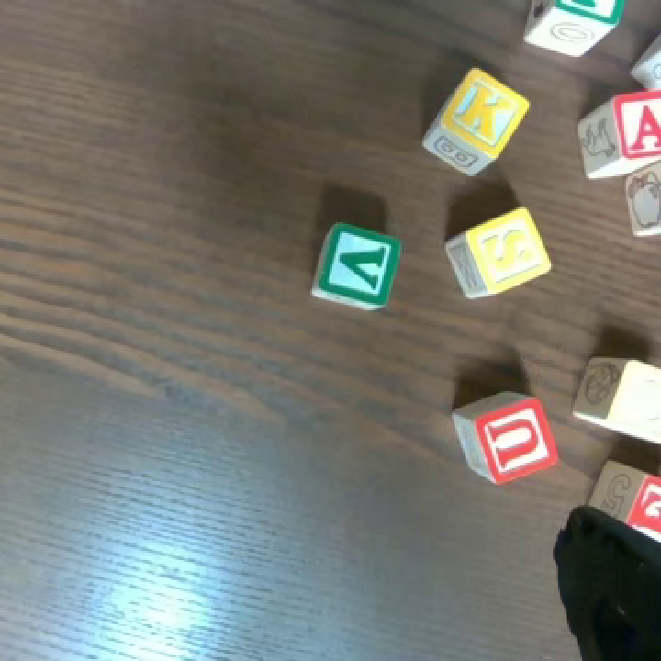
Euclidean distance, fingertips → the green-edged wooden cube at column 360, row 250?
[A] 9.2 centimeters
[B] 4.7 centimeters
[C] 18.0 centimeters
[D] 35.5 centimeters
C
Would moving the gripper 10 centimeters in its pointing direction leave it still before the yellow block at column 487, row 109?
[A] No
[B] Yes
B
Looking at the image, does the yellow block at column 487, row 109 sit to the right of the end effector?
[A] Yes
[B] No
A
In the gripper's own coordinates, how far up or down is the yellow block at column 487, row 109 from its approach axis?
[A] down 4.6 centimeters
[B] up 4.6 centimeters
B
